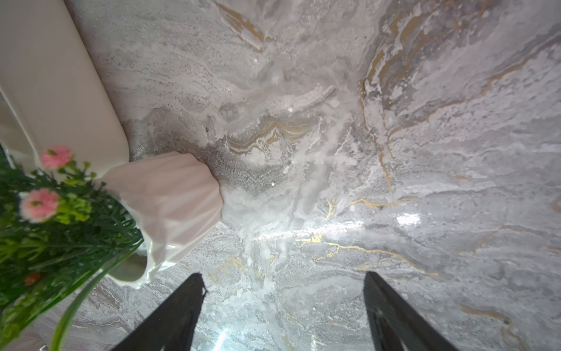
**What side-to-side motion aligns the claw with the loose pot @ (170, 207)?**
0.084 m to the left

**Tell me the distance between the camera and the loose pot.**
~0.147 m

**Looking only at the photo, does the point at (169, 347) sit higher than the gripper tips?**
no

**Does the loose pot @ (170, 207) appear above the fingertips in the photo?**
yes

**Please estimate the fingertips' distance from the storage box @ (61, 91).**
~0.235 m

